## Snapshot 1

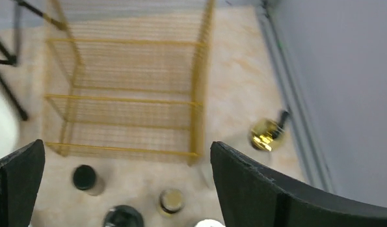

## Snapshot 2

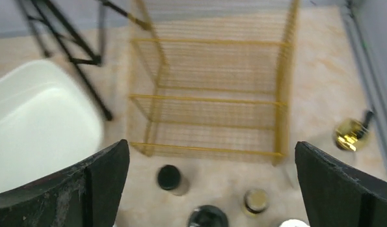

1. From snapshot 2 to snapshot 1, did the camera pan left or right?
right
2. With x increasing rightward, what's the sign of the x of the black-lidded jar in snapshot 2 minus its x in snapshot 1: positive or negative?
positive
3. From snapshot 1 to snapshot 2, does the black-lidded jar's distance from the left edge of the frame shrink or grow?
grow
